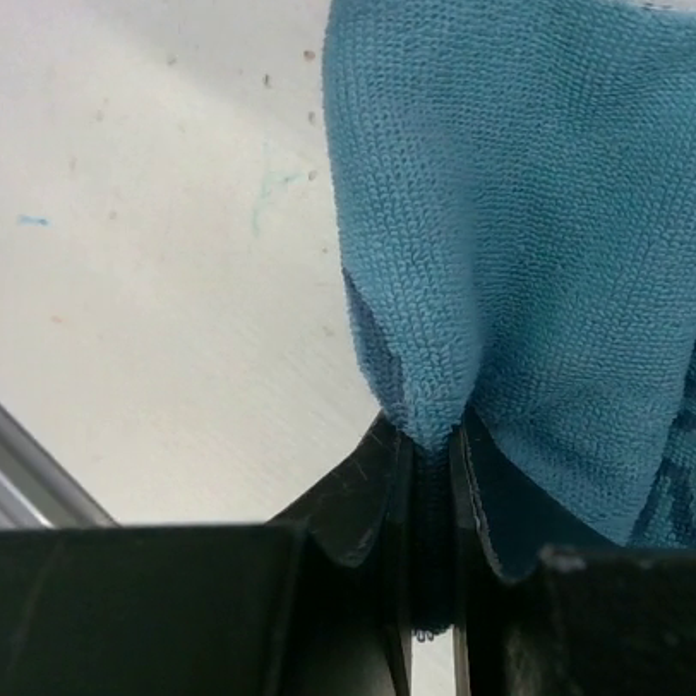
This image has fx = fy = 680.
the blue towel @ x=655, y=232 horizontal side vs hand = Right
